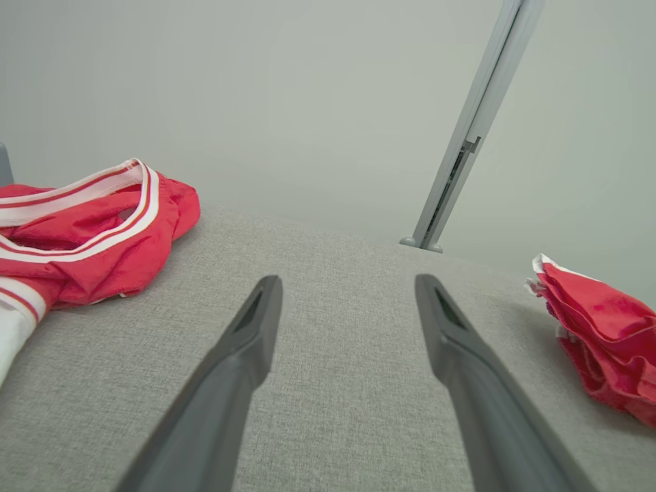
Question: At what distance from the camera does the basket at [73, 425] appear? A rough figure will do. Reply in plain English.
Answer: I don't see the basket anywhere in the frame.

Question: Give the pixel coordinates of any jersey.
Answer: [22, 225]

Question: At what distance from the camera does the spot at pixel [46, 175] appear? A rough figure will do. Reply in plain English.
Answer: The spot at pixel [46, 175] appears at a camera distance of 81 centimetres.

